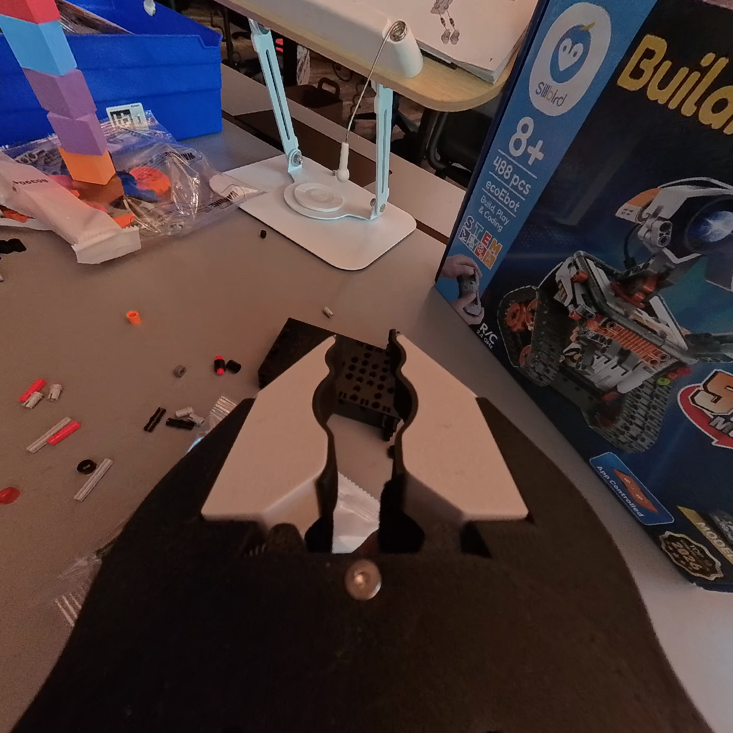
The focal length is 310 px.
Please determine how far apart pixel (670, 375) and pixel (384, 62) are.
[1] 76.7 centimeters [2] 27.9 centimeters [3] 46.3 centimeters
2
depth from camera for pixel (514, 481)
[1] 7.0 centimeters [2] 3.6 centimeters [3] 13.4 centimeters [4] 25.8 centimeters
1
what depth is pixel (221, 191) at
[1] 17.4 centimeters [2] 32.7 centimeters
2
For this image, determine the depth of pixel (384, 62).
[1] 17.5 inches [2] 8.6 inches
2
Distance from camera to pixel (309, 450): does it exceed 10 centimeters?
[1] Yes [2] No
2
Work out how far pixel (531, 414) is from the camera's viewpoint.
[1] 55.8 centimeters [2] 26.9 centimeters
2
